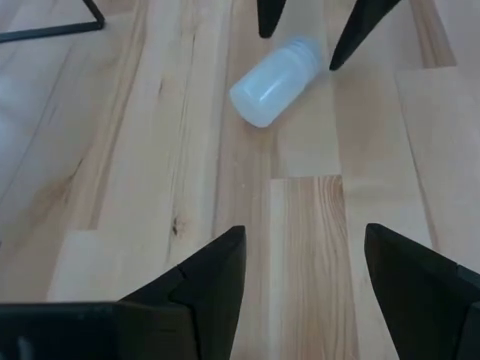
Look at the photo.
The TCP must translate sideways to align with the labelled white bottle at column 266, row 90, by 1.6 centimetres to the left.
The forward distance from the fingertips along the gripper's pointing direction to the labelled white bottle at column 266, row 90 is 11.3 centimetres.
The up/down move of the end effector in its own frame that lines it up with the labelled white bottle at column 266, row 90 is 4.1 centimetres up.
